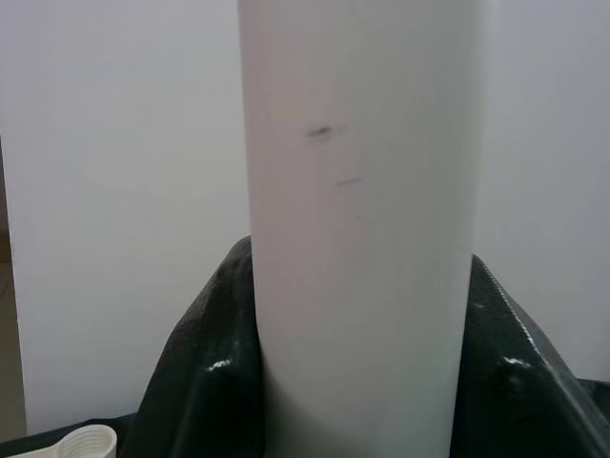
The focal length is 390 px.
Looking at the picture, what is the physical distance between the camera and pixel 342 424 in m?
0.058

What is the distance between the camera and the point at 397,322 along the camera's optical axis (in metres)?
0.055

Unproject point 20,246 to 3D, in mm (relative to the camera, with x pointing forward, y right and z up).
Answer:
(421, -322, -20)

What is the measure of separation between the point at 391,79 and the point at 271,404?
0.178 feet

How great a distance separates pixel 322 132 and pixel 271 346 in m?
0.034

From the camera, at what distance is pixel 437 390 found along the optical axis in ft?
0.194

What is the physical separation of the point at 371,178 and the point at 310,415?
0.037 meters

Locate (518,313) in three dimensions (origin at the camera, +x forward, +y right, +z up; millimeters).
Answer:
(62, 33, -14)

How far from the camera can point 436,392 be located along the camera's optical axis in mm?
59

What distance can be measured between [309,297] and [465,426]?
0.032 m

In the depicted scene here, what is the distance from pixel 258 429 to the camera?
2.37 inches

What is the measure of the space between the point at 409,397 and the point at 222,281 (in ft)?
0.117

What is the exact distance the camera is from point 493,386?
0.055 m

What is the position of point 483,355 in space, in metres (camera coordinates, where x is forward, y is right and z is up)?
(0.056, 0.025, -0.019)

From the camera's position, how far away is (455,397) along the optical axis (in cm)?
6.1

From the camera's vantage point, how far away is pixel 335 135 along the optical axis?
0.059m

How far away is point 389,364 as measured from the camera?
56mm

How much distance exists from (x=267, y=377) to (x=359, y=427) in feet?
0.053
